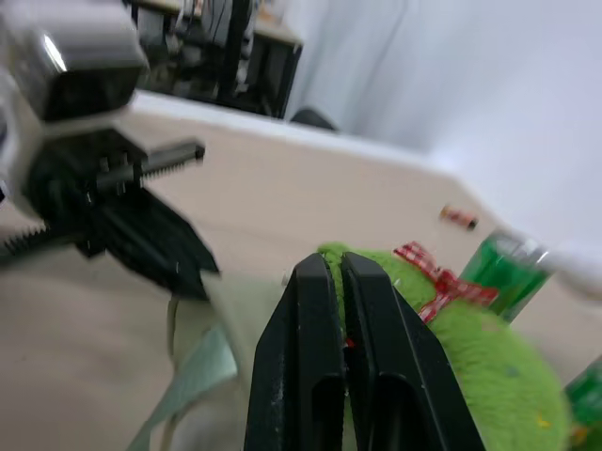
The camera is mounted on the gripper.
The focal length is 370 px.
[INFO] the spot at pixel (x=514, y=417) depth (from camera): 97mm
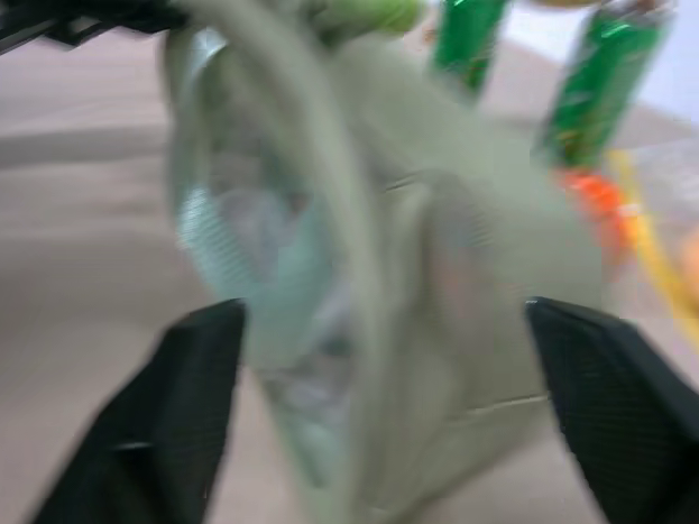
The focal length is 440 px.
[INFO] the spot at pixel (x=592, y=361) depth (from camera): 77mm
